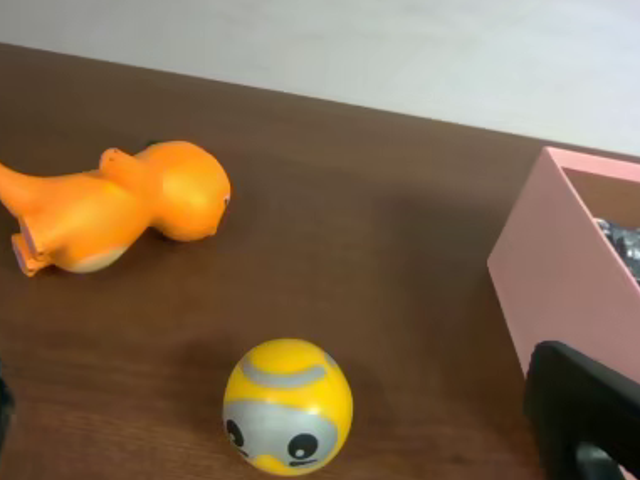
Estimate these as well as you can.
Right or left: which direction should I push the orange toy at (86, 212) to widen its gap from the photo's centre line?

left

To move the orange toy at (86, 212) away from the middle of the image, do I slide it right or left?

left

